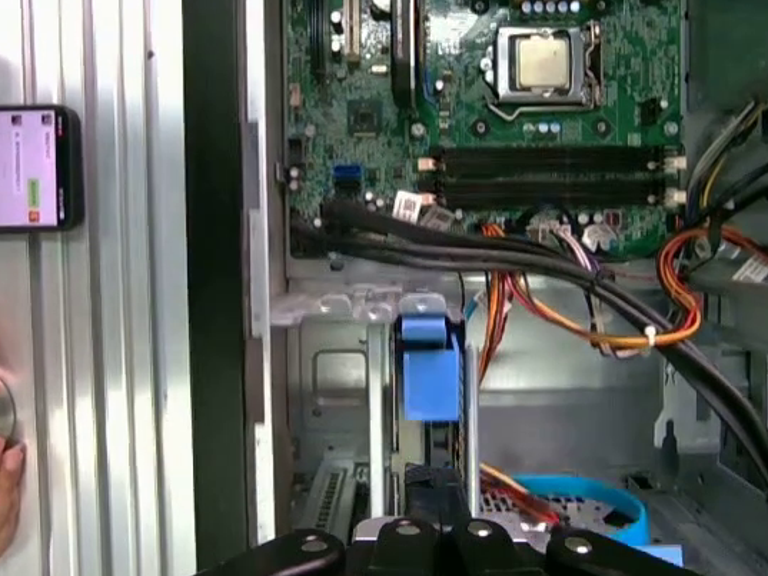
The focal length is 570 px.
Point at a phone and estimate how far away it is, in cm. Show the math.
Position in the image: (13, 173)
Edges: (12, 106), (12, 229)
Span in pixels = 229 - 106 = 123 px
True span ≈ 7.7 cm
Depth = focal length · true span / span in pixels = 570 · 7.7 / 123 = 35.7 cm
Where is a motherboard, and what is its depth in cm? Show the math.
Position in the image: (486, 63)
Edges: (286, 87), (681, 87)
Span in pixels = 681 - 286 = 395 px
True span ≈ 24.5 cm
Depth = focal length · true span / span in pixels = 570 · 24.5 / 395 = 35.4 cm
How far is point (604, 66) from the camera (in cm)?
34.9
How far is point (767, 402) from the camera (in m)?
0.268
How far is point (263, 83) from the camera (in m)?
0.200
